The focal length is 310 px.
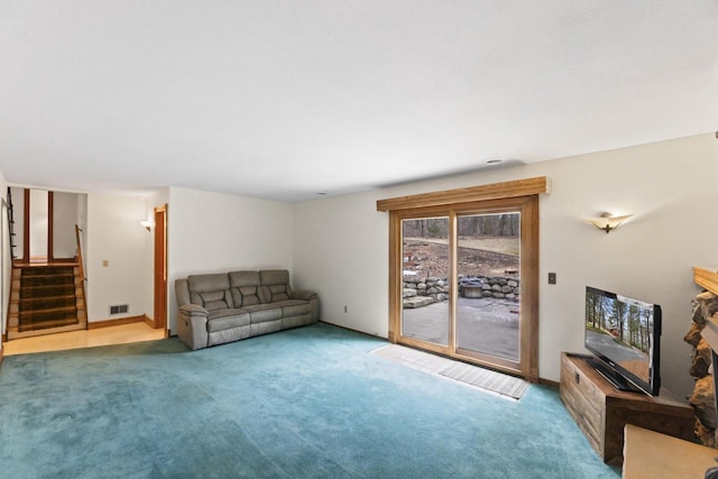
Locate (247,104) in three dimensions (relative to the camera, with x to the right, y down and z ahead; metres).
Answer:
(-0.76, -0.92, 2.12)

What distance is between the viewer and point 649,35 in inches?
55.2

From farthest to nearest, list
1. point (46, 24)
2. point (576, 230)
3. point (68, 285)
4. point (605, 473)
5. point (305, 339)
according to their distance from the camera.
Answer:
point (68, 285) → point (305, 339) → point (576, 230) → point (605, 473) → point (46, 24)

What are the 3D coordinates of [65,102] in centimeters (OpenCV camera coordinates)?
(-197, -92, 209)

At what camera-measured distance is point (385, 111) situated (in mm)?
2215

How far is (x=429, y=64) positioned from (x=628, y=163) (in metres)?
2.56

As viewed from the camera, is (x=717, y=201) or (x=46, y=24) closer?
(x=46, y=24)

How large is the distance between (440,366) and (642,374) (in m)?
2.04

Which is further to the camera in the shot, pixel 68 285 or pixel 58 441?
pixel 68 285

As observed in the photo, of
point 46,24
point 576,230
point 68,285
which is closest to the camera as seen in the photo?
point 46,24

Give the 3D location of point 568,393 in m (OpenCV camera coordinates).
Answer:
(1.91, 1.40, 2.84)

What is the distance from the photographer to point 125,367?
3.80 meters

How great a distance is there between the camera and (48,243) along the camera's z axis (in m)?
7.80

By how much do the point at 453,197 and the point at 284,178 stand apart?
7.65 feet

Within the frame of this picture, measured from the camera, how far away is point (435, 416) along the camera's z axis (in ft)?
9.00

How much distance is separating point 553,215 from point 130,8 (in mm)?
3765

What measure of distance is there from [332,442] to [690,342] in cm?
301

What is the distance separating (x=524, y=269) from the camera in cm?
359

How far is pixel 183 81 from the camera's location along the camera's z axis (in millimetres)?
1819

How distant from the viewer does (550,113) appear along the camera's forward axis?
2254 mm

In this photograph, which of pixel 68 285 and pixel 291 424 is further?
pixel 68 285

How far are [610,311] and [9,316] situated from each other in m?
8.52

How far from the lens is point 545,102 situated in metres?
2.07
